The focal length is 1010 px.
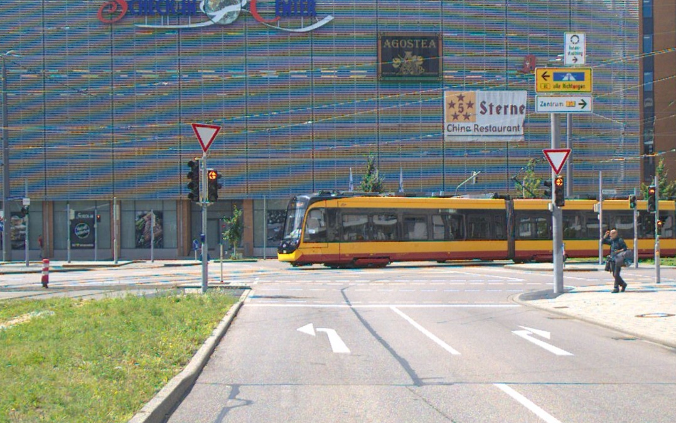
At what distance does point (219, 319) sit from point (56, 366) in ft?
21.1

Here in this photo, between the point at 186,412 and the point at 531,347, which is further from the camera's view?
the point at 531,347

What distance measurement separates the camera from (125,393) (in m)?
9.12

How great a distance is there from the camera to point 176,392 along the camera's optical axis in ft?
31.6

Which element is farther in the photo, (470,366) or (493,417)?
(470,366)

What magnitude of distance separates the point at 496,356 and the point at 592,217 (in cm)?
4596

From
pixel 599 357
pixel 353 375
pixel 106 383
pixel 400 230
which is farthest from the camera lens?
pixel 400 230

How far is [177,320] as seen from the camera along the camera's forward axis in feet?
56.2

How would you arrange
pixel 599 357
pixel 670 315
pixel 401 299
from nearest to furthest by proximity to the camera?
pixel 599 357, pixel 670 315, pixel 401 299

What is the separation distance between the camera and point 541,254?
178 feet

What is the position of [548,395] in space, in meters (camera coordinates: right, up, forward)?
(2.15, -1.79, 10.20)

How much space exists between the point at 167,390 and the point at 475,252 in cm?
4379

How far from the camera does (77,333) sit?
1565 cm

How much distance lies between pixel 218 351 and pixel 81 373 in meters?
3.43

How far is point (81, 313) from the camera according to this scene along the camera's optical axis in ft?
66.1

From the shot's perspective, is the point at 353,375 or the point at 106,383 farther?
the point at 353,375

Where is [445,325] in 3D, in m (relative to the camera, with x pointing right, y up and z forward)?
(2.01, -2.02, 18.78)

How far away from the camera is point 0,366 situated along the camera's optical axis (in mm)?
11739

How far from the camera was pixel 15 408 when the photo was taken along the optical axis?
346 inches

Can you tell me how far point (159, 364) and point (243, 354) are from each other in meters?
2.40

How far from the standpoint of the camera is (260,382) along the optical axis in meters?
11.2

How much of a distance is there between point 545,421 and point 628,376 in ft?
11.7

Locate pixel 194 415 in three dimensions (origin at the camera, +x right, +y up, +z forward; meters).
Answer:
(-1.26, -1.71, 8.98)
